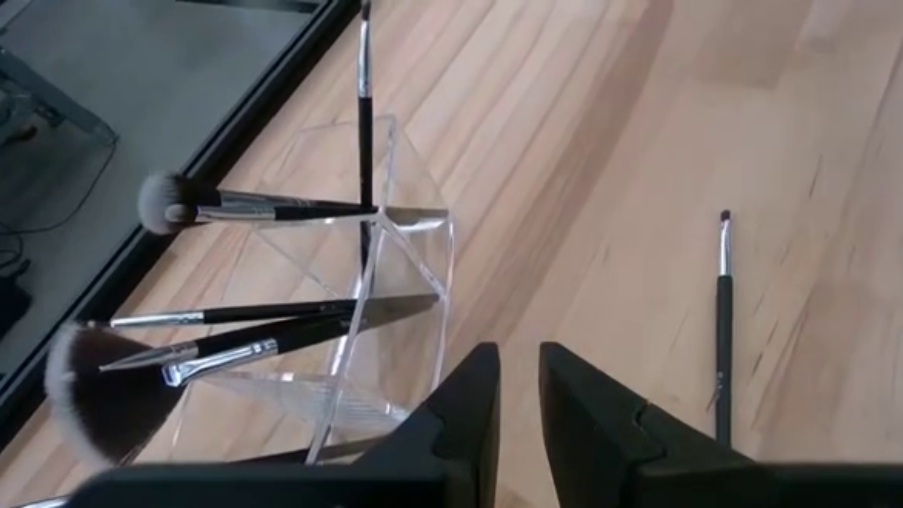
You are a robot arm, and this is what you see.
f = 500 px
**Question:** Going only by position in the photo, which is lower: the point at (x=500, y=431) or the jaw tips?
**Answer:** the point at (x=500, y=431)

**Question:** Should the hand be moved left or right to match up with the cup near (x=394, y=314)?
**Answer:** left

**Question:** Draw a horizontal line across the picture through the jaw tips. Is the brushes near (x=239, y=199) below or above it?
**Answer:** above

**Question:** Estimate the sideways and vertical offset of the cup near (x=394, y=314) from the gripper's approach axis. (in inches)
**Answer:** left by 1.9 in; down by 1.6 in

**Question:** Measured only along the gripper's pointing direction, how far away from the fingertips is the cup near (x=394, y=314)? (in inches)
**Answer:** 4.8 in

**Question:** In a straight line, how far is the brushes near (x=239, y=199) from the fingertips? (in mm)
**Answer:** 145 mm

